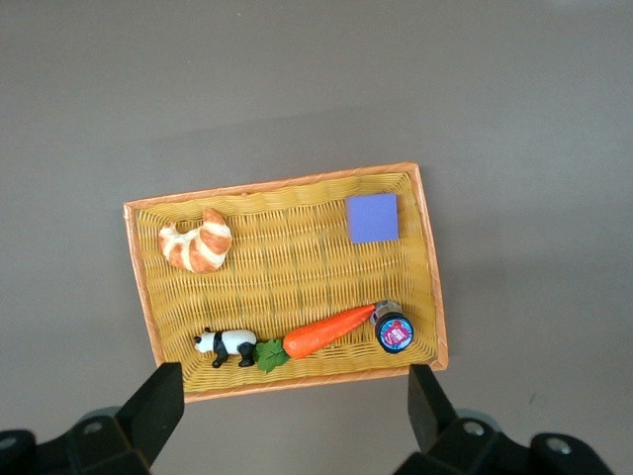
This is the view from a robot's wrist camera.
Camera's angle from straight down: 4 degrees
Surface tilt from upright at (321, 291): 88 degrees
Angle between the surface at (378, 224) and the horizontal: 1 degree
